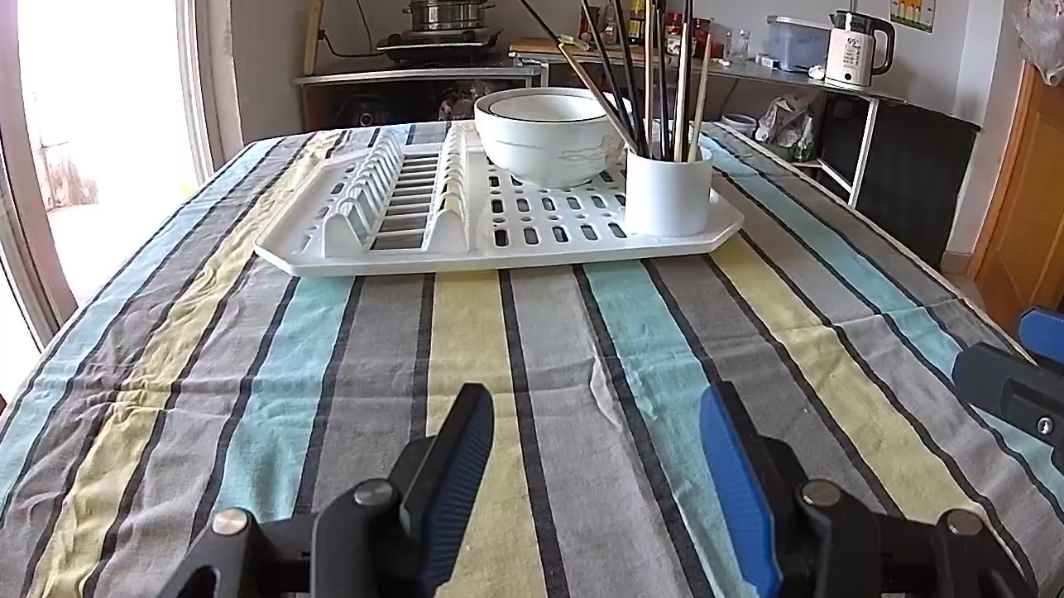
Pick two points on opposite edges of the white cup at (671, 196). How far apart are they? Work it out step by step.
Real size ≈ 6.4 cm
Edge pixels: (626, 192), (708, 201)
Apparent size = √((708 - 626)² + (201 - 192)²) = 82 px
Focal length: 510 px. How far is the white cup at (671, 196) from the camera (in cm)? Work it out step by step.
Depth = focal length × real size / apparent size = 510 × 6.4 / 82 = 39.8 cm
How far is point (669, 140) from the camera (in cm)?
41.1
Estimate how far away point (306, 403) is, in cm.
22.4
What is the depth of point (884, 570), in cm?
6.0
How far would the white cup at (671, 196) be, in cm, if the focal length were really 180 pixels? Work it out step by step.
Depth = focal length × real size / apparent size = 180 × 6.4 / 82 = 14.0 cm
